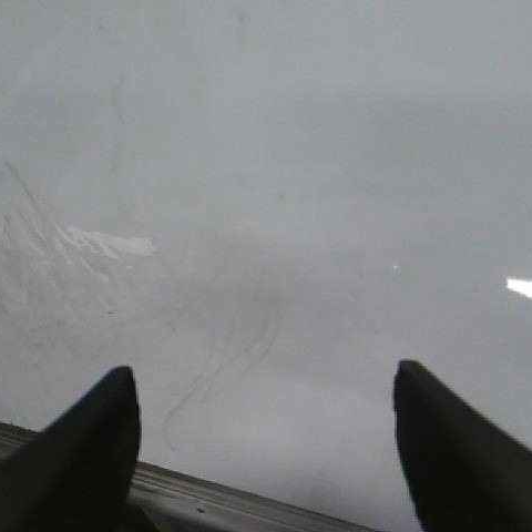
Q1. Aligning with the bare board at (348,166). Lateral correction? Vertical correction? Don't use digits.
A1. Four centimetres to the right and three centimetres up.

Q2. Going 9 centimetres along the direction the fingers point: short of the bare board at (348,166) still?
A2. Yes.

